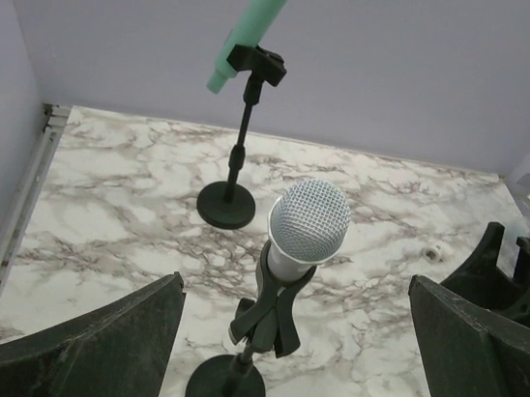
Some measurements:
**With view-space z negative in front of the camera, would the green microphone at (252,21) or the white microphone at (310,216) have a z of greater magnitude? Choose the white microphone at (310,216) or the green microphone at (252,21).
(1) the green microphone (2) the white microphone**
1

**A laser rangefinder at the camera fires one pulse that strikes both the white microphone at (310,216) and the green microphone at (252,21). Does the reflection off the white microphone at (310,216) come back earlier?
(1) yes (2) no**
1

